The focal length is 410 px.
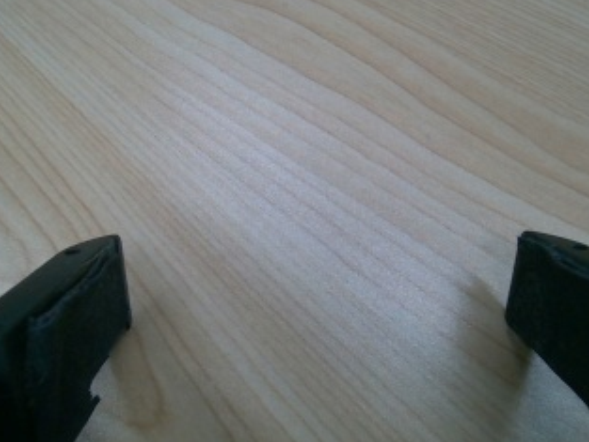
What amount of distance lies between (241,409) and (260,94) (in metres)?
0.091

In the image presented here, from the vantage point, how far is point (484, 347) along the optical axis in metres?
0.097

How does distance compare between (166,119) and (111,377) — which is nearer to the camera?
(111,377)

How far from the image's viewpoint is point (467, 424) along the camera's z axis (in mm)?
89

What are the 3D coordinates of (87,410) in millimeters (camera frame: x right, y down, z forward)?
(-34, 32, 67)

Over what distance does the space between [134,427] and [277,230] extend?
0.056 m

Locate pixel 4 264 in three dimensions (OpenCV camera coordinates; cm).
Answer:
(-7.4, 1.1, 10.1)

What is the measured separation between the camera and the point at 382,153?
0.121m

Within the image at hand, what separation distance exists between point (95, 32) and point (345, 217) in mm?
111

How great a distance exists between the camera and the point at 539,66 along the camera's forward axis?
0.140 meters

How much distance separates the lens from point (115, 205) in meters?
0.110

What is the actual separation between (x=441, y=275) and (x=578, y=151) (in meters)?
0.062

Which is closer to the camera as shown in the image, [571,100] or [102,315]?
[102,315]

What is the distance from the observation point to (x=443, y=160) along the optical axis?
12.1cm

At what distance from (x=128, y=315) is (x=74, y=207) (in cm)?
3.7

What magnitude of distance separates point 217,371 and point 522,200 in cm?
9.3

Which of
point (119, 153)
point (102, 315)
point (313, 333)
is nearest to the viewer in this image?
point (102, 315)

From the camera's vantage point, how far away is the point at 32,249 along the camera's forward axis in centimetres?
10.3

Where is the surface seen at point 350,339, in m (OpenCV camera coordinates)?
(0.013, 0.028, 0.096)

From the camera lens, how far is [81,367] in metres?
0.064

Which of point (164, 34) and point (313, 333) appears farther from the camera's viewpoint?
point (164, 34)

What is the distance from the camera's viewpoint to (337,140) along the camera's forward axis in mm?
123

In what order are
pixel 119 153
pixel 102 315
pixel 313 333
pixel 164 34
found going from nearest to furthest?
pixel 102 315 → pixel 313 333 → pixel 119 153 → pixel 164 34
